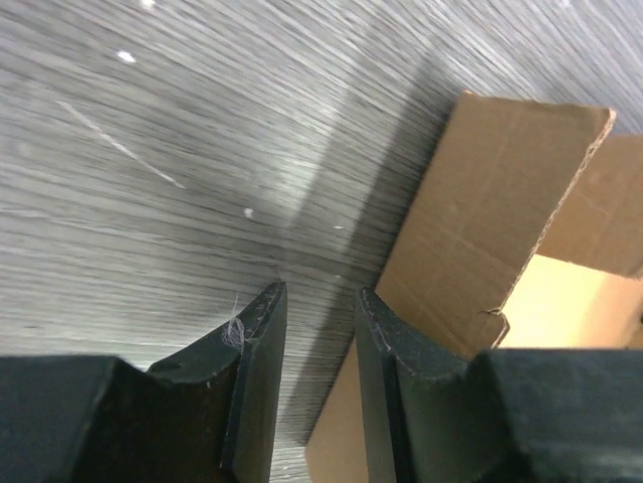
For this image, determine the depth of the point at [464, 192]. No need to be exact. -> Around 5 inches.
Guess how far the point at [509, 271] is from the lens. No need to be exact. -> That's 5 inches.
Quick one: the point at [261, 74] or the point at [518, 311], which is farther out from the camera? -> The point at [518, 311] sits farther back.
Find the depth of the point at [562, 163]. No need to be exact. -> Roughly 4 inches.
Has the point at [453, 26] got more than 3 inches of space between it and the camera? Reply YES or NO. -> YES
Estimate the distance between the camera and the point at [332, 442]. No need to be exact. -> Looks like 7 inches.
what is distance between the point at [509, 271] and the point at [261, 74]
No need to be exact. -> Looks like 4 inches.
